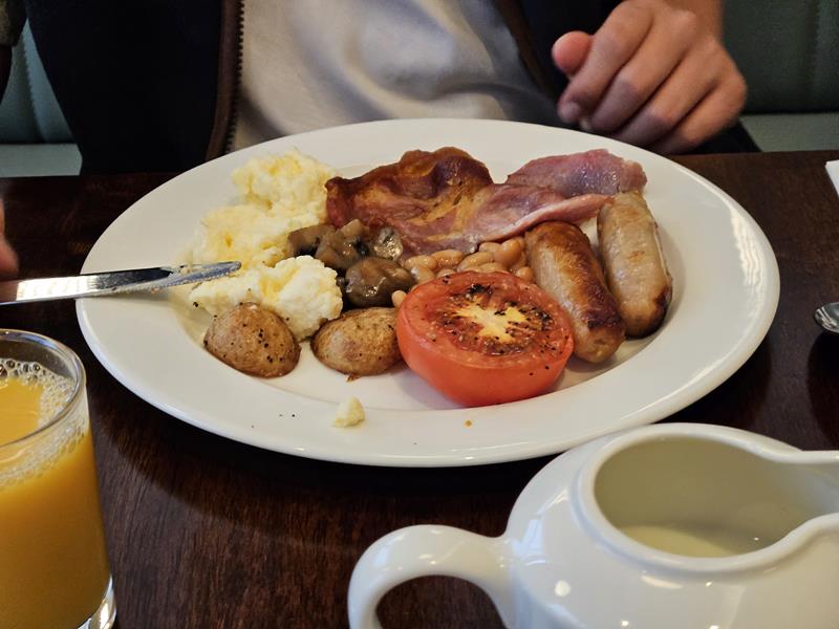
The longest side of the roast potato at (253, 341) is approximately 4.0 centimetres.
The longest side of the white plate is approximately 28.8 centimetres.
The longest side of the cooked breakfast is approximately 21.7 centimetres.
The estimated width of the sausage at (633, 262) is 2.7 centimetres.
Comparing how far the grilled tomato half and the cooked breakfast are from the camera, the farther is the cooked breakfast.
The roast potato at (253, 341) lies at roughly 60.4 centimetres from the camera.
